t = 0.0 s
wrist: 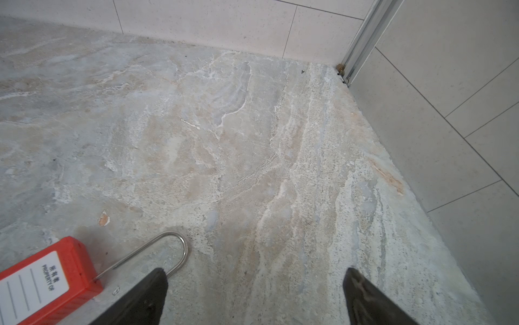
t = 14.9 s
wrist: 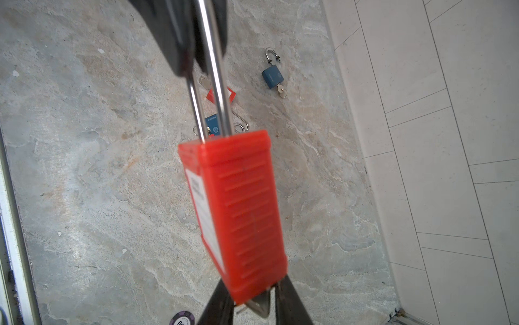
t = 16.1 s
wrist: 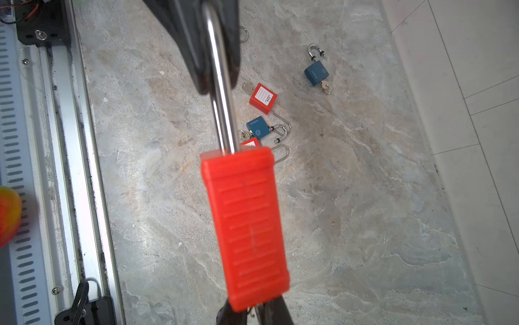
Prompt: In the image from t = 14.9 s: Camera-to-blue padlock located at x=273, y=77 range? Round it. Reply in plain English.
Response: About 0.42 m.

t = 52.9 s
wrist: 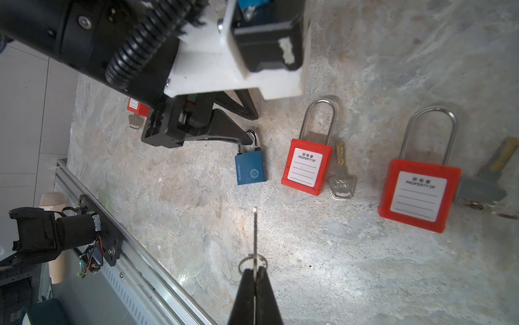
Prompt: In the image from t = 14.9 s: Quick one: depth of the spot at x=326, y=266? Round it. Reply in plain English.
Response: That's 0.44 m.

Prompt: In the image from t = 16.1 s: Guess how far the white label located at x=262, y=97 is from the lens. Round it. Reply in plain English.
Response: It's roughly 0.37 m from the lens.

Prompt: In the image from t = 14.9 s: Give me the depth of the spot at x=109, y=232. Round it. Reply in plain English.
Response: 0.28 m from the camera.

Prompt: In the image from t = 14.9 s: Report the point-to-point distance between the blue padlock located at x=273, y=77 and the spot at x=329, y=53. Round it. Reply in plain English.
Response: 0.25 m or so.

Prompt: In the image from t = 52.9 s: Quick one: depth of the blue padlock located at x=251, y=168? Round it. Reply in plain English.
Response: It's 0.21 m away.

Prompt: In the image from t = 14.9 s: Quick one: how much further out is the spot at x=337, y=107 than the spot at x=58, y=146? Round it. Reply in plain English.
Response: The gap is 0.26 m.

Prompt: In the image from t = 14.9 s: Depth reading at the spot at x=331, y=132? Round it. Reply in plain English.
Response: I'd estimate 0.50 m.

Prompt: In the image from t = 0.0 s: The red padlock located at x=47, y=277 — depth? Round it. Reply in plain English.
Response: I'd estimate 0.12 m.

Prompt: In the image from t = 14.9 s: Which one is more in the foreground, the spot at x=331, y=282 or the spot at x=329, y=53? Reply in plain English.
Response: The spot at x=331, y=282 is the nearer one.

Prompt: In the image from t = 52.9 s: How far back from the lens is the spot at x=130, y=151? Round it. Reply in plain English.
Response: About 0.37 m.

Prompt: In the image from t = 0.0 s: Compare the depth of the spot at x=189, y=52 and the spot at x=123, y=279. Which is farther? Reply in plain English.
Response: The spot at x=189, y=52 is more distant.

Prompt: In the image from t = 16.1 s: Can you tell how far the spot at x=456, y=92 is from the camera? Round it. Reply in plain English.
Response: The camera is 0.42 m from the spot at x=456, y=92.

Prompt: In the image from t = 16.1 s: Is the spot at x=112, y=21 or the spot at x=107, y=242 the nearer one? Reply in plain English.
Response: the spot at x=107, y=242

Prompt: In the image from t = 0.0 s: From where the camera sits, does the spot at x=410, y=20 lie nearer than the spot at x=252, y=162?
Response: No

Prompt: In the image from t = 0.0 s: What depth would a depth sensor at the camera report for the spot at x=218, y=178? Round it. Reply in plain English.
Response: 0.19 m or so.

